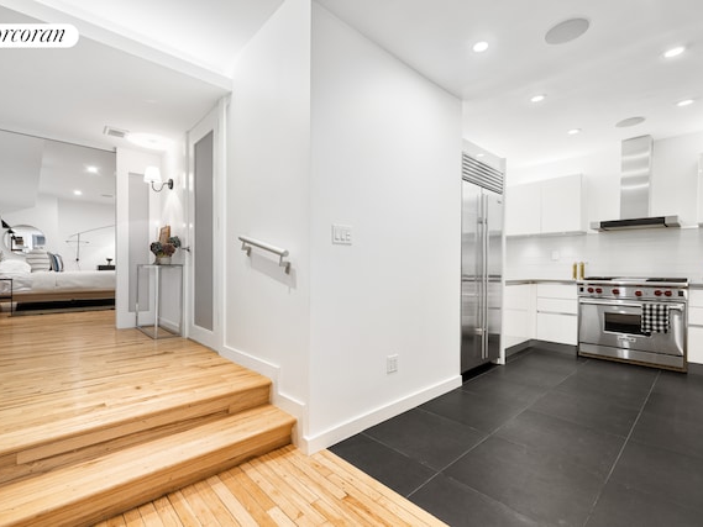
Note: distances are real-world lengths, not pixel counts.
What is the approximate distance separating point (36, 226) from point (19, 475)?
342 inches

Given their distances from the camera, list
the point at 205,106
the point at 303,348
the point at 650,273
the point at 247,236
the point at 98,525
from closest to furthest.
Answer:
the point at 98,525 < the point at 303,348 < the point at 247,236 < the point at 205,106 < the point at 650,273

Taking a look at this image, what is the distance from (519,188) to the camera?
516cm

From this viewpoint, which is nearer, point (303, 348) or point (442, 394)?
point (303, 348)

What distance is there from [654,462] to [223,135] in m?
3.70

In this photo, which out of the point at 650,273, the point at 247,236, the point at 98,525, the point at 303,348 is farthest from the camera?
the point at 650,273

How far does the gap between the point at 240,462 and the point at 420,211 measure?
6.93ft

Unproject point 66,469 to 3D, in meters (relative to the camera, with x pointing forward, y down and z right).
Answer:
(1.50, 0.95, -1.32)

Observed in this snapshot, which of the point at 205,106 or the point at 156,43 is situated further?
the point at 205,106

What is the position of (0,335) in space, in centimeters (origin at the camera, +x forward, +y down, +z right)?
(358, 80, -390)

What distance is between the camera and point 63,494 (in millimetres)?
1327

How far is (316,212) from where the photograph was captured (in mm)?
1965

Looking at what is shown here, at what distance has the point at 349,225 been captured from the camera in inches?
84.8

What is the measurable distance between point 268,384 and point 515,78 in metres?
3.17

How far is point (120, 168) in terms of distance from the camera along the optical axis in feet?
13.4

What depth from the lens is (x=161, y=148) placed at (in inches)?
166

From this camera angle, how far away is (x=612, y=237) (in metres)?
4.62

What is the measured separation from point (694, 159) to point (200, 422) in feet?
18.9

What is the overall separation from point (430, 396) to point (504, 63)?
273 centimetres

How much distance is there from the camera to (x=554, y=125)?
3.91m

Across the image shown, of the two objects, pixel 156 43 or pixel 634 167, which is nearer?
pixel 156 43

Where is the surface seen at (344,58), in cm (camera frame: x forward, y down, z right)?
(213, -131, -5)

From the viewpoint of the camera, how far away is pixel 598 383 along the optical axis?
3.25m
